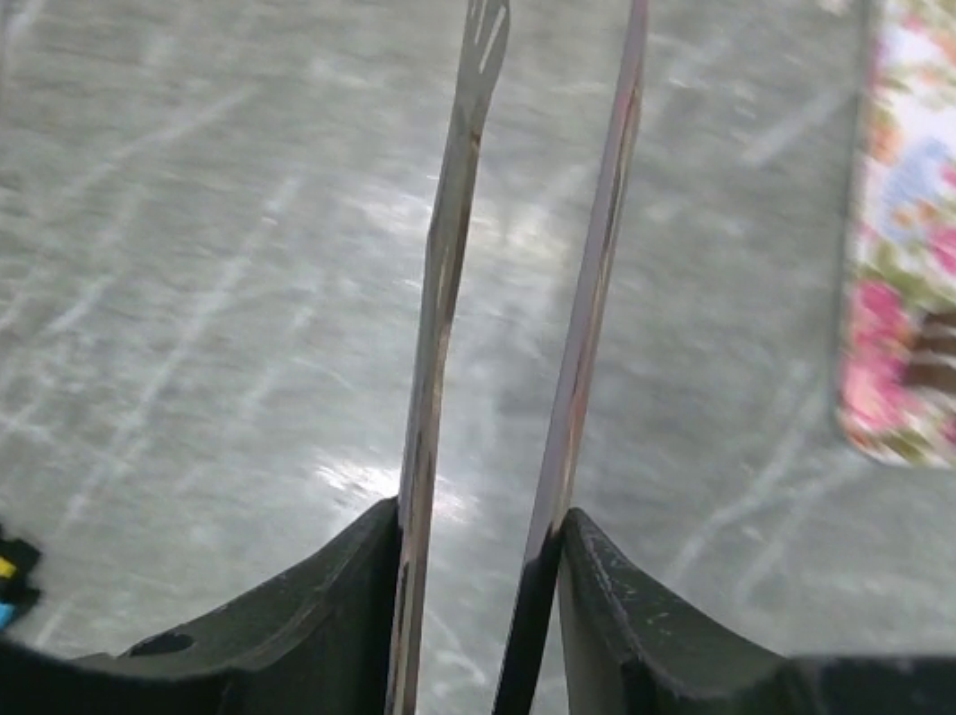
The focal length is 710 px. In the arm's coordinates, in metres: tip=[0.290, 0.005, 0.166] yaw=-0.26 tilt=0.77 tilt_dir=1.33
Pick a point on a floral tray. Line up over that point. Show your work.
Floral tray: pixel (940, 237)
Where the gripper would land: (504, 433)
Gap right in the picture ≈ 0.176 m
Gap up in the picture ≈ 0.084 m
Picture right, in the arm's axes = (cos(yaw), sin(yaw)) = (cos(-0.26), sin(-0.26)) = (0.966, -0.257)
Picture up, in the arm's axes = (-sin(yaw), cos(yaw)) = (0.257, 0.966)
Move = gap right × picture right + gap up × picture up = 0.176 × (0.966, -0.257) + 0.084 × (0.257, 0.966) = (0.192, 0.036) m
New position = tip + move = (0.290, 0.005) + (0.192, 0.036) = (0.482, 0.041) m
Distance to move = √(0.192² + 0.036²) = 0.195 m
Lined up to begin with (within 0.02 m)? 0.195 ≥ 0.02, so no
